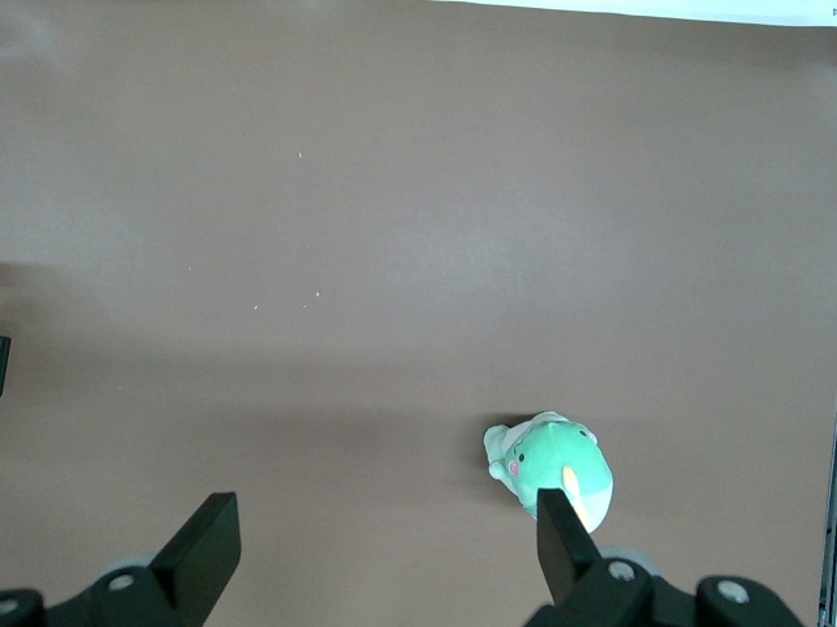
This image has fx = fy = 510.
> I need to line up with the green plush toy. How far sideways? A rough figure will do. Write numbers in words.
Right: fourteen centimetres.
> What is the projected distance from the fingertips to the green plush toy along the approach direction? A rough figure will do. Write numbers in words.
Thirty-two centimetres.
